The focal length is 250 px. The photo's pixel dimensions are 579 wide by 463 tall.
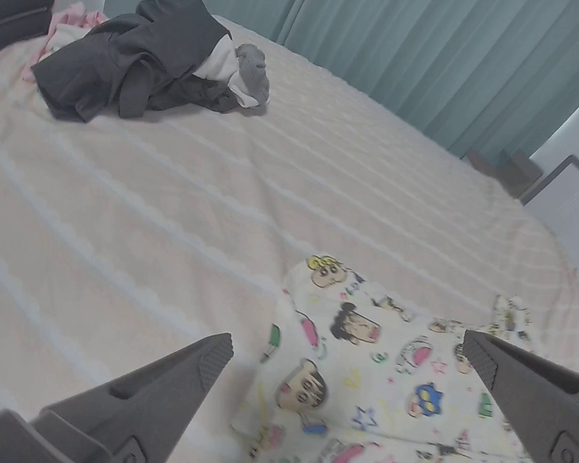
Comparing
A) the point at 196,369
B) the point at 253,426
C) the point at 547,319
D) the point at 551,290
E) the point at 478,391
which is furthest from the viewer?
the point at 551,290

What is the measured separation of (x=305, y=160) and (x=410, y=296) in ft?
0.982

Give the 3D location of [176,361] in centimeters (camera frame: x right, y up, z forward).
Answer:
(-3.7, -4.1, 7.3)

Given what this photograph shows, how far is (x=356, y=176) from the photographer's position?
48.5cm

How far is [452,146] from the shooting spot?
128.7 centimetres

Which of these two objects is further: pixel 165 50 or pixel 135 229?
pixel 165 50

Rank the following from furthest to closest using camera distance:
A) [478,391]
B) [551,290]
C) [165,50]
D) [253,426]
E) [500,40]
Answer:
[500,40], [551,290], [165,50], [478,391], [253,426]

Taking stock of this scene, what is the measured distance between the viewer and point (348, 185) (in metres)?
0.450

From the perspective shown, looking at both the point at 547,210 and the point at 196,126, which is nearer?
the point at 196,126

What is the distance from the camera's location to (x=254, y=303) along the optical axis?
0.817 feet

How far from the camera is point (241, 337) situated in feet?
0.734

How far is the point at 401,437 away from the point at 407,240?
1.034 feet

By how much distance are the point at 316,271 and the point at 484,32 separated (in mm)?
1506

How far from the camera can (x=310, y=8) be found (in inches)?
40.33

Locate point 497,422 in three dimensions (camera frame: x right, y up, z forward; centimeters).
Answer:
(27.3, -28.3, 21.3)

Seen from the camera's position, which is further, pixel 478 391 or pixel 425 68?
pixel 425 68

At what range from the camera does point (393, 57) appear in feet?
3.463

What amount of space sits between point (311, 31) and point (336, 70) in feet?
0.861

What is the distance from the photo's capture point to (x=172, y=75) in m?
0.323

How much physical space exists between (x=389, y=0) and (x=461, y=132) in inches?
34.55

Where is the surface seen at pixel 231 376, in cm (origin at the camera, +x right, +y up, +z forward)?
(-5.4, -12.4, 20.0)

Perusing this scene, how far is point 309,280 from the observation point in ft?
0.918

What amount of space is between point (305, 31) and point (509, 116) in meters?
1.336
